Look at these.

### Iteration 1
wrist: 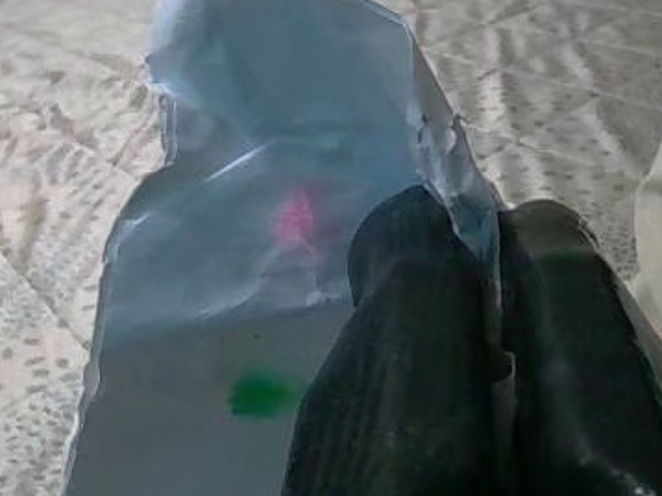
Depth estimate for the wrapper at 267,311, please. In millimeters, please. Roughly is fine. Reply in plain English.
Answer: The wrapper at 267,311 sits about 117 millimeters away.
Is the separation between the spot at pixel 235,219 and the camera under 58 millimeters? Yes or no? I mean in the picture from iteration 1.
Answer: No
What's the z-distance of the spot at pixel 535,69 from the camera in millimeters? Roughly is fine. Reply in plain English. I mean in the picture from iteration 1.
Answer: Maybe 607 millimeters.

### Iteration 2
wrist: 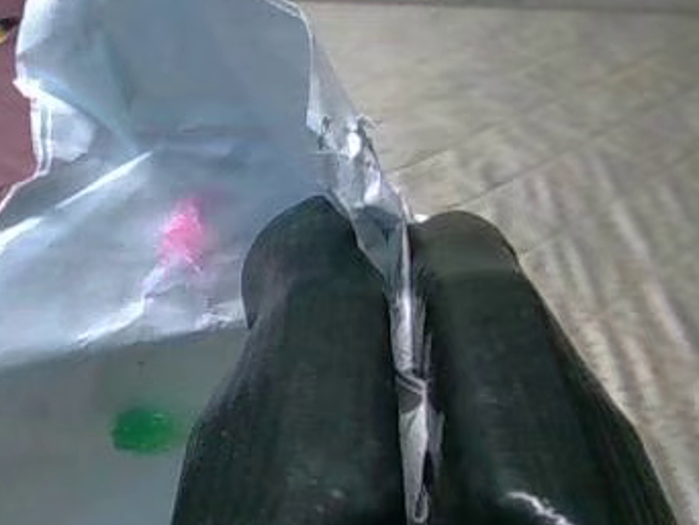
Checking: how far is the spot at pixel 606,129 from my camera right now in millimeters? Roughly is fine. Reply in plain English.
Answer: 1012 millimeters, roughly.
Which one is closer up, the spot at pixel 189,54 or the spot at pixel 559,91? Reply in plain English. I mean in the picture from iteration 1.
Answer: It's the spot at pixel 189,54.

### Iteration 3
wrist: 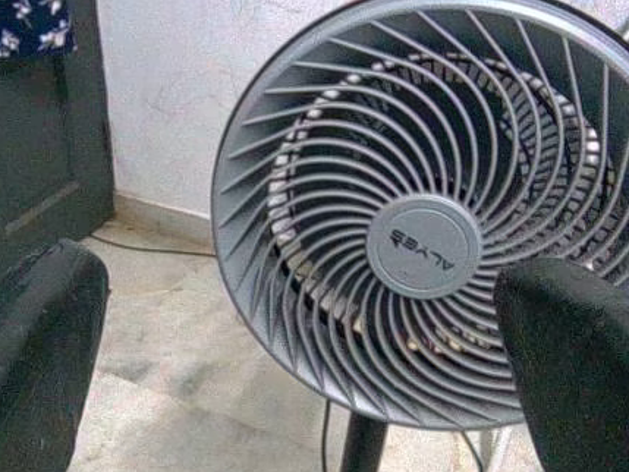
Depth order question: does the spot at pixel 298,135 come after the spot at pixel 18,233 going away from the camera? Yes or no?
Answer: No

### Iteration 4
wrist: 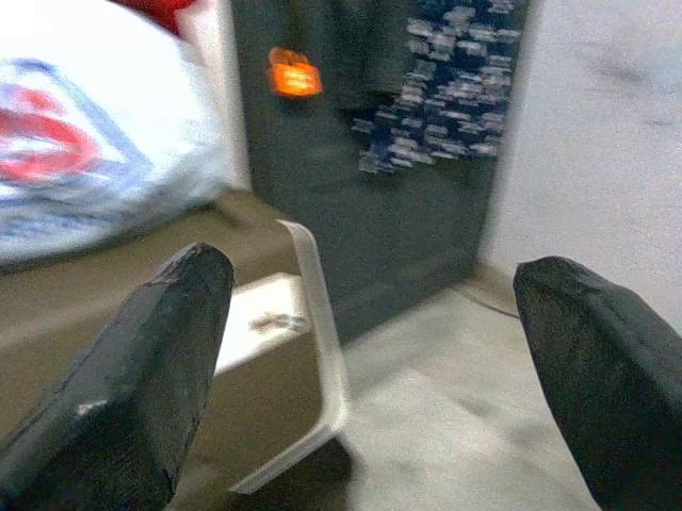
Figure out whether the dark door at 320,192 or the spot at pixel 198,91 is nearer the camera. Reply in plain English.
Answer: The spot at pixel 198,91 is closer to the camera.
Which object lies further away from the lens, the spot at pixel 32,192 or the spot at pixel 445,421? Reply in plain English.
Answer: The more distant is the spot at pixel 445,421.
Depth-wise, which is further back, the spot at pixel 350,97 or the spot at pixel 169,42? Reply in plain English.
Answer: Looks like the spot at pixel 350,97.

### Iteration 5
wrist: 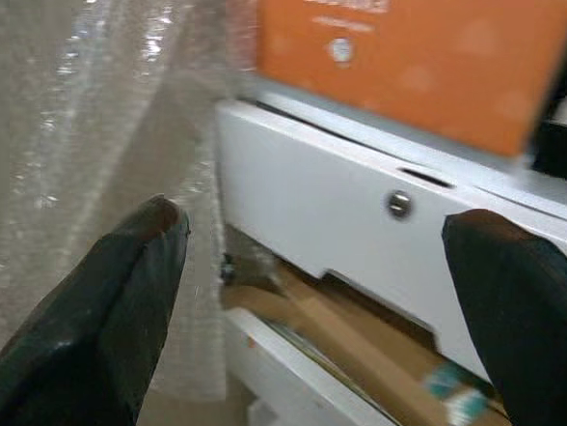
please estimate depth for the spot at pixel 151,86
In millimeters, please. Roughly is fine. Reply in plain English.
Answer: About 282 millimeters from the camera.
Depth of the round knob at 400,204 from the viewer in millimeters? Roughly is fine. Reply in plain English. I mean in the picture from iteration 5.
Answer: Its depth is about 282 millimeters.
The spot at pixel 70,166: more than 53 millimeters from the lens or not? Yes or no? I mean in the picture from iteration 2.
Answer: Yes
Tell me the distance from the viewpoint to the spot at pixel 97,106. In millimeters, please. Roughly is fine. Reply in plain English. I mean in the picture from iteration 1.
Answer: About 682 millimeters.
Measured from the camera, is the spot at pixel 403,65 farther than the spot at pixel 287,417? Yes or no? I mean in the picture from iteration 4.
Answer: Yes
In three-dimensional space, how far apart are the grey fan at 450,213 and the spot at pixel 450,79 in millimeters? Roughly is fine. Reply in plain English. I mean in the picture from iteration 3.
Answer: About 70 millimeters, straight-line.
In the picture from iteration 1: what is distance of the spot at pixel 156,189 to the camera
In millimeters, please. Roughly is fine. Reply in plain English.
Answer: 127 millimeters or so.
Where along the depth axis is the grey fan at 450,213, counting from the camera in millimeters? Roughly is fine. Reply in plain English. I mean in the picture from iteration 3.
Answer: Its depth is about 330 millimeters.
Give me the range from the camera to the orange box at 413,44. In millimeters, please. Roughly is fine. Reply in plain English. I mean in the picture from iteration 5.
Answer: The orange box at 413,44 sits about 244 millimeters away.
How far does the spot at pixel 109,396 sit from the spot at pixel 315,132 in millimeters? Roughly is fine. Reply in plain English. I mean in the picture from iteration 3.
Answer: roughly 869 millimeters
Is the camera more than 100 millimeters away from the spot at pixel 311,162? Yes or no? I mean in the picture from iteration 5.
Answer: Yes
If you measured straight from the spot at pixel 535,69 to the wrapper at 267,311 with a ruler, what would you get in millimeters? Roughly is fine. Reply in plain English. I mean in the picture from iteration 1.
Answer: About 546 millimeters apart.
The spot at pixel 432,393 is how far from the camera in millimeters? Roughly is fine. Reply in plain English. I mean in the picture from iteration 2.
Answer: It's 72 millimeters away.
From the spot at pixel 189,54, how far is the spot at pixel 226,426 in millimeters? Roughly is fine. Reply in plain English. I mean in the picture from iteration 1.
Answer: I get 58 millimeters.
